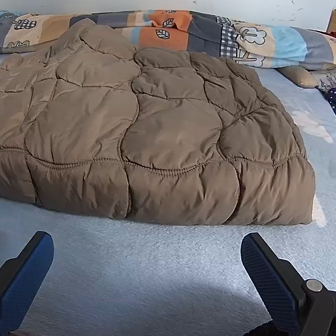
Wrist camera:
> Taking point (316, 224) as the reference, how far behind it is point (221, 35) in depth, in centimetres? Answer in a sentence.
Point (221, 35) is more remote from the camera than point (316, 224) by 47.4 centimeters.
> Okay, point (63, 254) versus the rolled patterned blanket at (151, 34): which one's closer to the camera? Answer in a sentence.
In the depth comparison of point (63, 254) and the rolled patterned blanket at (151, 34), the closer one is point (63, 254).
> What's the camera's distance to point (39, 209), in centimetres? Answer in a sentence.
Point (39, 209) appears at a camera distance of 23.6 centimeters.
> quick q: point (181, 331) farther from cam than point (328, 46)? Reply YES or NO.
NO
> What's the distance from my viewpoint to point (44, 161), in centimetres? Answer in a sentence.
Point (44, 161) sits 20.0 centimeters from the camera.
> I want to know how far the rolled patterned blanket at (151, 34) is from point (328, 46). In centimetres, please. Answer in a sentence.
The rolled patterned blanket at (151, 34) and point (328, 46) sit about 66.3 centimeters from each other.
